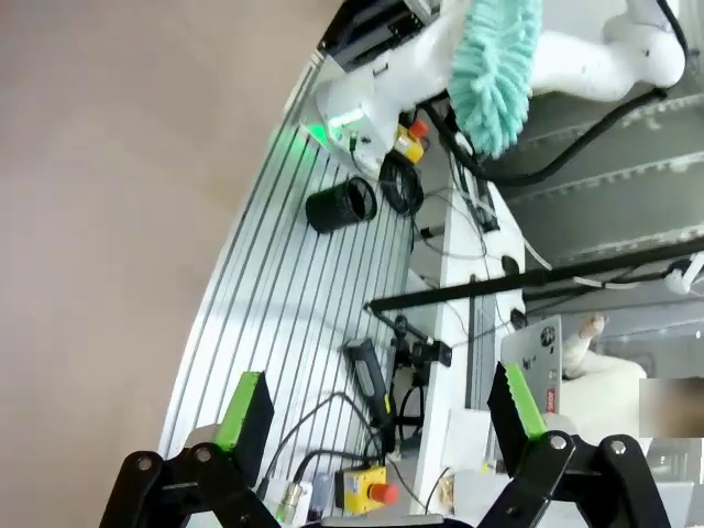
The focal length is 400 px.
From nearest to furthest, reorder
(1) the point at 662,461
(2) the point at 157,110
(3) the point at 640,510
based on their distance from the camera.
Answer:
(3) the point at 640,510 → (2) the point at 157,110 → (1) the point at 662,461

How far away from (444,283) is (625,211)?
7.176 feet

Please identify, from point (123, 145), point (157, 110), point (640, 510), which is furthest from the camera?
point (157, 110)

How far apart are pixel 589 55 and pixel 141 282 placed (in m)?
0.745

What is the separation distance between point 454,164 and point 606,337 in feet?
6.084

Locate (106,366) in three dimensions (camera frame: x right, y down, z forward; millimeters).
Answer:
(-201, 79, 276)

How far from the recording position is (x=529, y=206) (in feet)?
9.127

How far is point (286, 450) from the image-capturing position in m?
0.567

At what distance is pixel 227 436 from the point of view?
106 mm

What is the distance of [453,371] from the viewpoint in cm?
79.9

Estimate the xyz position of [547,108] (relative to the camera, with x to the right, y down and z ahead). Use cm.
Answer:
(166.7, -138.0, 293.4)

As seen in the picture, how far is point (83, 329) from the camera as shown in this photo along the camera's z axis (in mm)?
266

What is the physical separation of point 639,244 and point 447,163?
6.336 feet

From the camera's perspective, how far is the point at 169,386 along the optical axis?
318mm

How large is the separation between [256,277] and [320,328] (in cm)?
15.5

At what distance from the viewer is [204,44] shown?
0.398 m

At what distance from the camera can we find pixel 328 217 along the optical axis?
69.2cm

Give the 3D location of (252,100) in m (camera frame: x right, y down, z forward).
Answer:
(-0.123, -0.208, 0.450)

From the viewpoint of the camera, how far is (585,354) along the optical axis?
128.4cm

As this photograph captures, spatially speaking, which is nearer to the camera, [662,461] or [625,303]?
[662,461]

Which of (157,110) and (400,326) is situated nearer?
(157,110)

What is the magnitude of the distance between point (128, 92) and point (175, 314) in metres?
0.222
